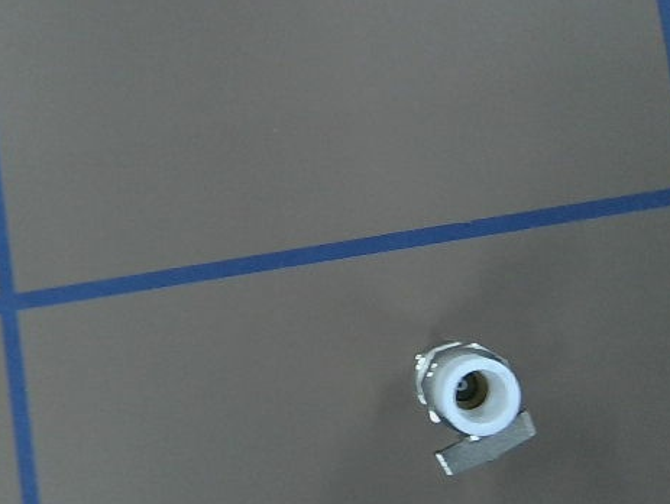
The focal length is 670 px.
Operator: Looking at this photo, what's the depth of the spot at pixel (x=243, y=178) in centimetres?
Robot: Approximately 40.9 centimetres
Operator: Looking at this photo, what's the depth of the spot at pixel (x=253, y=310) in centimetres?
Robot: Approximately 40.3 centimetres
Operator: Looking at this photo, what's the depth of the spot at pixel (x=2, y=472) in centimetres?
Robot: Approximately 39.2 centimetres
